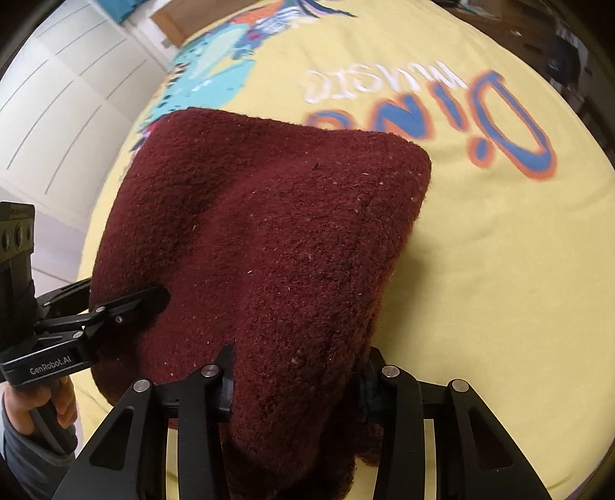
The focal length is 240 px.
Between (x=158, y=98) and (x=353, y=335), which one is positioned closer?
(x=353, y=335)

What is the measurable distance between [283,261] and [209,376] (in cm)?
5.3

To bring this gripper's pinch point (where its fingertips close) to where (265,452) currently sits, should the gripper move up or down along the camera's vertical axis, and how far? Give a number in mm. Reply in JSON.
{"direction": "down", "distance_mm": 32}

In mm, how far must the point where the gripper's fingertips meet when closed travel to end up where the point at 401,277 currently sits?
103

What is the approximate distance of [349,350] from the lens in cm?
7.9

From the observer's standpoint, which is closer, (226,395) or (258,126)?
(226,395)

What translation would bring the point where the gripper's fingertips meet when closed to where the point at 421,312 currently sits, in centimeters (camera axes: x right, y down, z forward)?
(9.5, 0.3, 4.4)

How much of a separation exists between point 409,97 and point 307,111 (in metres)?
0.15

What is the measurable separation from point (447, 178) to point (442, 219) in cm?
4.7

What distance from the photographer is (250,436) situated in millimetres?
66

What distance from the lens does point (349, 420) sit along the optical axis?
7.9 cm

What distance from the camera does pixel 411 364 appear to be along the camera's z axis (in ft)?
0.54

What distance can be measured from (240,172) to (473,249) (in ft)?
0.65

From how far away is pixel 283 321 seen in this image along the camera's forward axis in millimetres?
84

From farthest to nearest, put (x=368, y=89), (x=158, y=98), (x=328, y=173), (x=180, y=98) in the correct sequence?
(x=158, y=98) → (x=180, y=98) → (x=368, y=89) → (x=328, y=173)

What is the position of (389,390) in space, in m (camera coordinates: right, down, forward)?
(0.030, 0.043, 0.070)

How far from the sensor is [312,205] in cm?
10.2

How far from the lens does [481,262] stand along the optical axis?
0.16 metres

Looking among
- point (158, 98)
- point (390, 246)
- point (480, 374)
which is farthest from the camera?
point (158, 98)

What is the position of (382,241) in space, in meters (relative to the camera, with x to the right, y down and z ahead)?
(0.031, -0.009, 0.089)

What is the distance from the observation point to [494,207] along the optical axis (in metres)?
0.17

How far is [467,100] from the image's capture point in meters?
0.21

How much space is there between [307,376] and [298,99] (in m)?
0.38

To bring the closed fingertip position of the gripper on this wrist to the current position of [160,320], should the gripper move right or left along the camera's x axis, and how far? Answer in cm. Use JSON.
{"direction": "left", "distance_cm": 9.0}

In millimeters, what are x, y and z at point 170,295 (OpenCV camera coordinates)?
(-84, 20, 132)

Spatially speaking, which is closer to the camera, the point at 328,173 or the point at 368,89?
the point at 328,173
